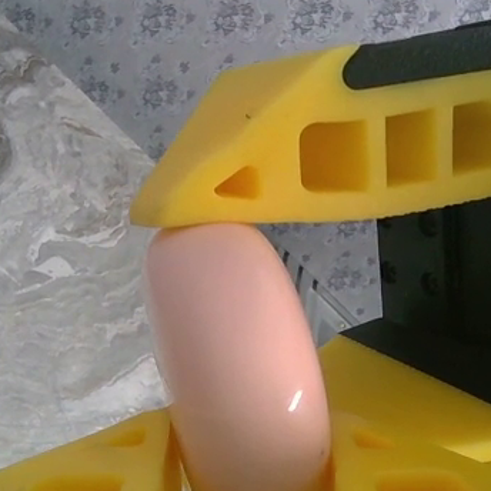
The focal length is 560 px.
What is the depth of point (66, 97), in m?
0.59
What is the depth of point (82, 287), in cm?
46.6
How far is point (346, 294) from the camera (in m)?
0.78
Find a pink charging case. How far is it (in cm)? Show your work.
Location: (233, 376)
Edges: (168, 394), (317, 357)
Apparent size = sqrt((317 - 168)**2 + (394 - 357)**2) = 154 px
Physical size ~ 2.0 cm
Depth = focal length * physical size / apparent size = 560 * 2.0 / 154 = 7.3 cm
